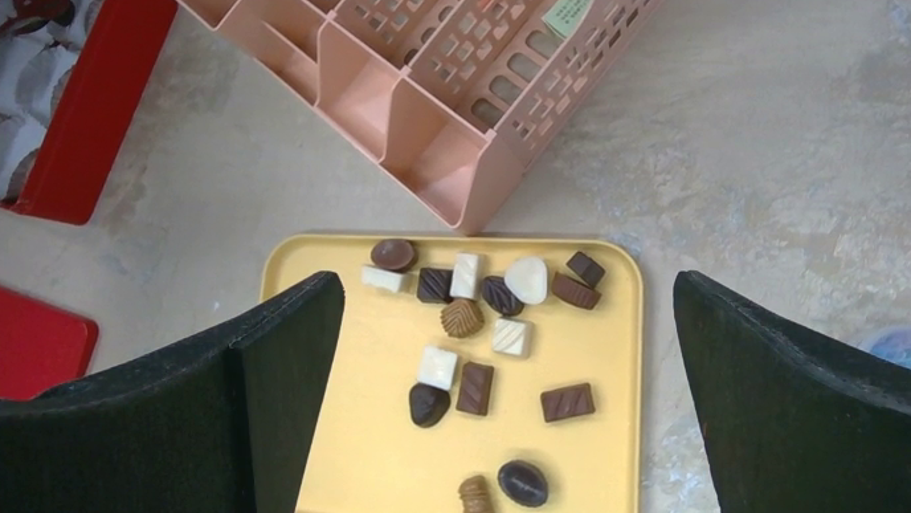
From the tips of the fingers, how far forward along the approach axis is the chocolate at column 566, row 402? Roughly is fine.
0.07 meters

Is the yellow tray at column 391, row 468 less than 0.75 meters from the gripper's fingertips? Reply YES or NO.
YES

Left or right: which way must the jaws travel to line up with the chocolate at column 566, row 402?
right

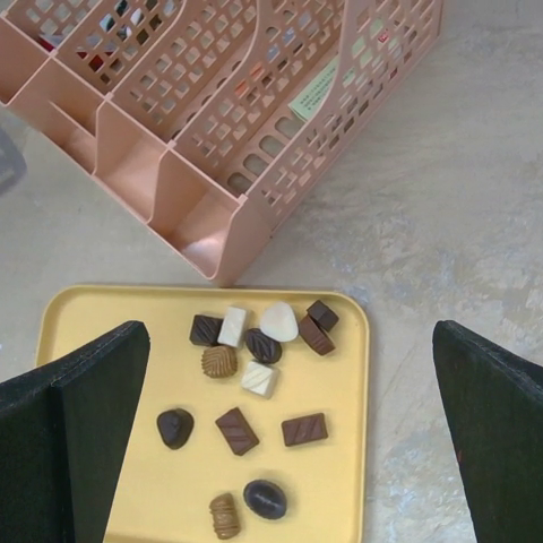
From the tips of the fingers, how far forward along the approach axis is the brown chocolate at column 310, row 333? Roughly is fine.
0.13 meters

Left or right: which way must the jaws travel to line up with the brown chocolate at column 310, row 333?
right

